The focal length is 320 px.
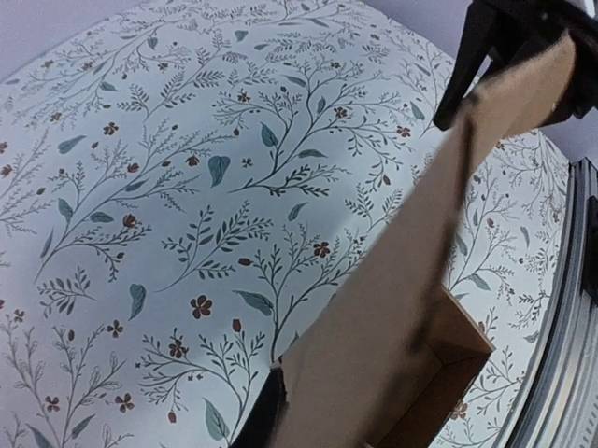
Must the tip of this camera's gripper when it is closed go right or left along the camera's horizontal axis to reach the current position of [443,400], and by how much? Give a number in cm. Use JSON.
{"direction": "right", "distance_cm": 10.2}

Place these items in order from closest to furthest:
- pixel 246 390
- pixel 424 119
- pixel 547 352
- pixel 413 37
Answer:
pixel 246 390 < pixel 547 352 < pixel 424 119 < pixel 413 37

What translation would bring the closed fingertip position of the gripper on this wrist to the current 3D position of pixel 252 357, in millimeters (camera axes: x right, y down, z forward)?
(-31, 46, 117)

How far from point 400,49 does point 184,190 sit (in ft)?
1.290

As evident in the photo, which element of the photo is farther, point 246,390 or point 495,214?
point 495,214

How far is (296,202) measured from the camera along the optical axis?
0.894ft

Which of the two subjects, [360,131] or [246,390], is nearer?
[246,390]

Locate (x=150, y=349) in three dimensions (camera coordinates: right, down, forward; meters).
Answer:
(-0.103, 0.093, 0.198)

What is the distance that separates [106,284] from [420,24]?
2.078 ft

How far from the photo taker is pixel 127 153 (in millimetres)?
265

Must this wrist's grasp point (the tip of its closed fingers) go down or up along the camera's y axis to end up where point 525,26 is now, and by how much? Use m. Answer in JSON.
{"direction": "up", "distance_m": 0.149}

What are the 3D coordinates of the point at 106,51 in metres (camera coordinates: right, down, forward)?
(-0.249, -0.219, 0.325)

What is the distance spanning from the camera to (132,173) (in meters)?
0.256

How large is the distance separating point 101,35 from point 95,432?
0.468 metres

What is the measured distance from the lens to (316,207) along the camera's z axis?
27.3 centimetres

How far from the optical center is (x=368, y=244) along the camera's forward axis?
10.48 inches

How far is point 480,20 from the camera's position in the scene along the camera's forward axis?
12.8cm

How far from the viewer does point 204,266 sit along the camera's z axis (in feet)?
0.764

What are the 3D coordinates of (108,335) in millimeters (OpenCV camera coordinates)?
(-137, 85, 195)

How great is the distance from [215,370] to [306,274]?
9.9cm

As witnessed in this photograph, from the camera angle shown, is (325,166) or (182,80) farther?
(182,80)

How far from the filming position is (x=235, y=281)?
0.232 m

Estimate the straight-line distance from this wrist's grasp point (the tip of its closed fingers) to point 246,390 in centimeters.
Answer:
13.0

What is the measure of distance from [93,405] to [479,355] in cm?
27.9

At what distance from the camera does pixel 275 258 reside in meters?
0.247

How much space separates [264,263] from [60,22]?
1.462 ft

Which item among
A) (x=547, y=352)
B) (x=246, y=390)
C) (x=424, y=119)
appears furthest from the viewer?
(x=424, y=119)
